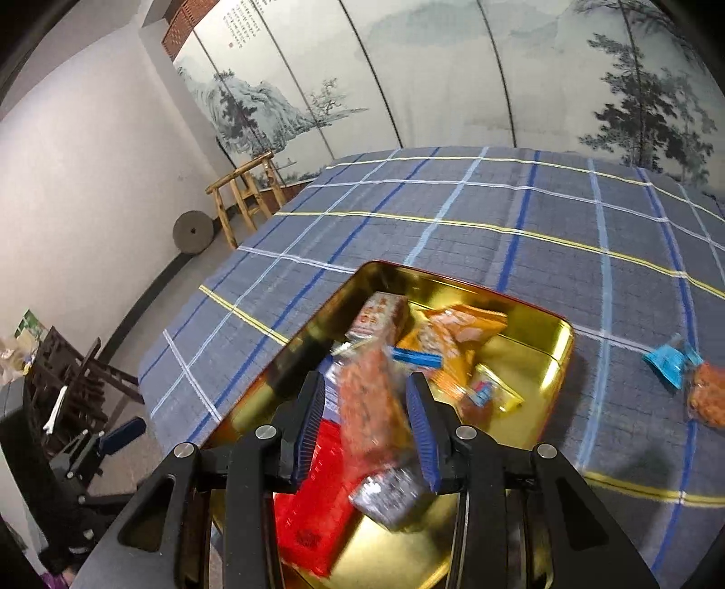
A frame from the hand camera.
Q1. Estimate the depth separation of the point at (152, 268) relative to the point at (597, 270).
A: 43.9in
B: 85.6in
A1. B: 85.6in

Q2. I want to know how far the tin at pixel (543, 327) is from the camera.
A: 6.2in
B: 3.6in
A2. A: 6.2in

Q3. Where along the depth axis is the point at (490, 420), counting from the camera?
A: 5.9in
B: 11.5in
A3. A: 5.9in

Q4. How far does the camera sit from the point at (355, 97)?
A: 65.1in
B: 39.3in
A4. B: 39.3in

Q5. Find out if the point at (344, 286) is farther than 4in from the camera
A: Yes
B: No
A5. A: Yes

